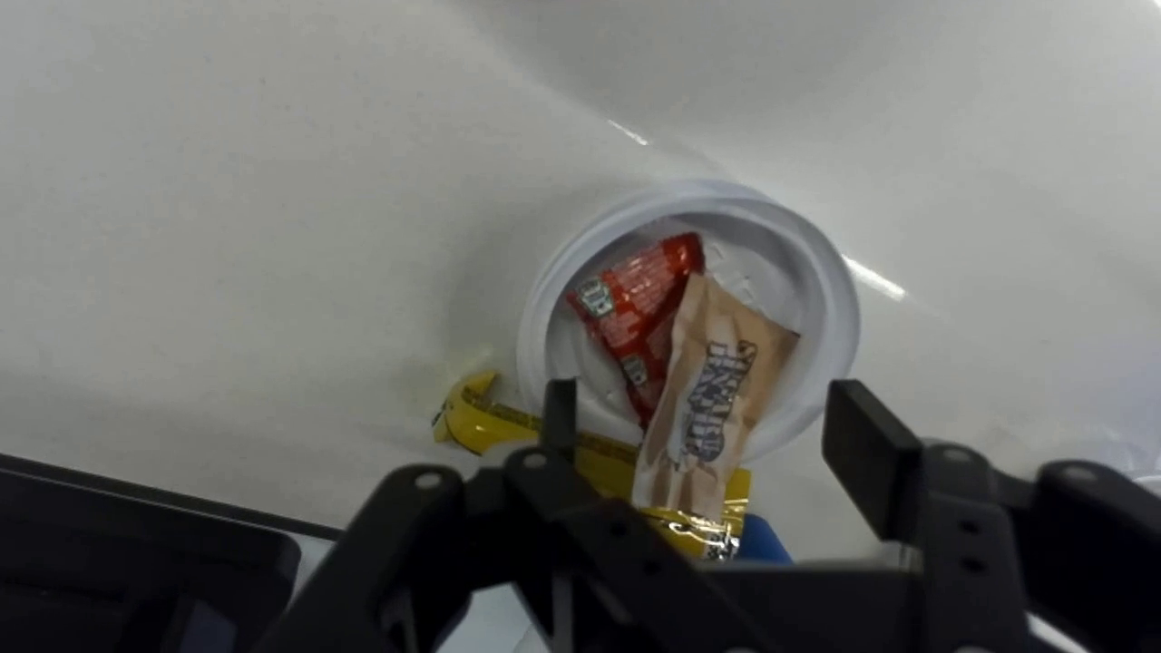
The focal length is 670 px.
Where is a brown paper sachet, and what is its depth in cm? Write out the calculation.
Position in the image: (731, 345)
Endpoints: (674, 509), (744, 305)
Apparent span = √((744 − 674)² + (509 − 305)²) = 216 px
Physical span ≈ 5.8 cm
Distance from the camera = focal length × physical span ÷ apparent span = 670 × 5.8 ÷ 216 = 18.0 cm
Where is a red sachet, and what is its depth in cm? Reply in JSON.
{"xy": [627, 300], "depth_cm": 16.8}
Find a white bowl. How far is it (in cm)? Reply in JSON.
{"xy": [775, 261], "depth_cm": 17.6}
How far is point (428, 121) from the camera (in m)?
0.158
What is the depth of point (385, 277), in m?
0.172
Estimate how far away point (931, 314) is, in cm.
22.0
